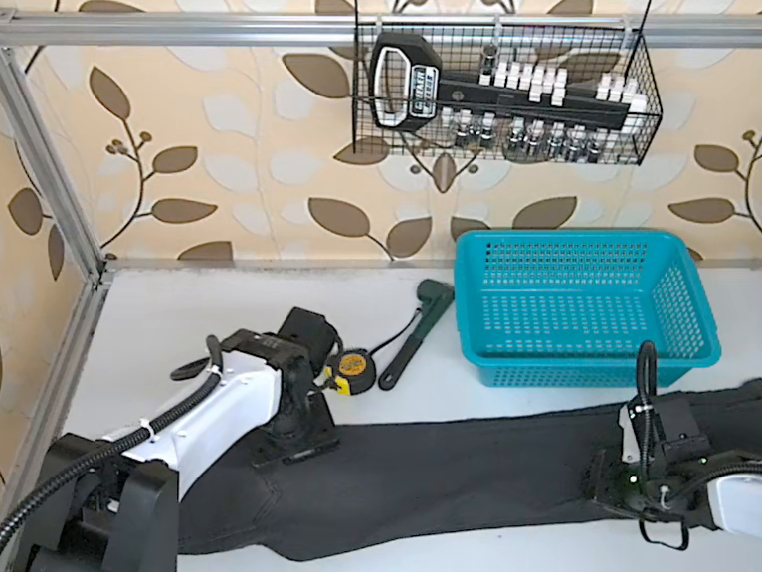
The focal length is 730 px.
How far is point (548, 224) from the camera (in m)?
1.21
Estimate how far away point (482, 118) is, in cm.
88.6
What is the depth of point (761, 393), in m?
1.05
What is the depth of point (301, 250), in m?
1.24
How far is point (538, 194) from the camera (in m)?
1.16
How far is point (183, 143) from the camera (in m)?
1.10
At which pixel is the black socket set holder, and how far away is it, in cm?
(485, 104), 87.2 cm
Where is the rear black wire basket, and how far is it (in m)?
(451, 73), 0.859 m
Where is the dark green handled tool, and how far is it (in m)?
(434, 295), 1.168 m
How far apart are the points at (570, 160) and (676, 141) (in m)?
0.26
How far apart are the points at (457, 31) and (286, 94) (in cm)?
25.0
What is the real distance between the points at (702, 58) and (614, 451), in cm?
54.5
